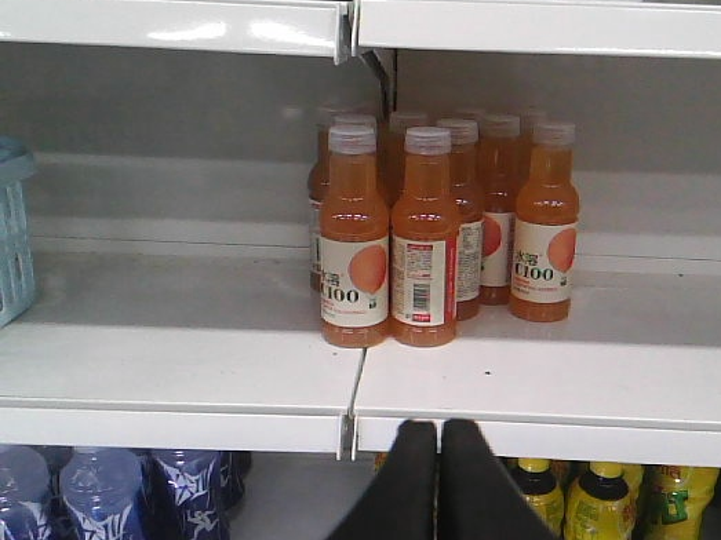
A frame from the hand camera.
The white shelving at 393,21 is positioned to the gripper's left.
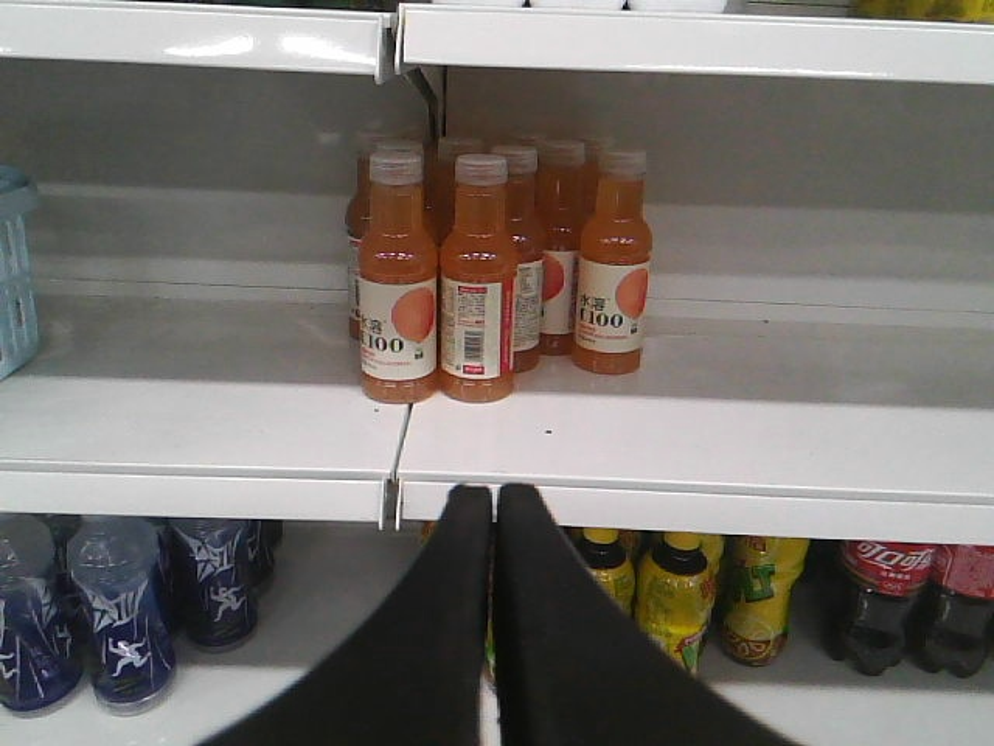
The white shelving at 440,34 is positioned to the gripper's left.
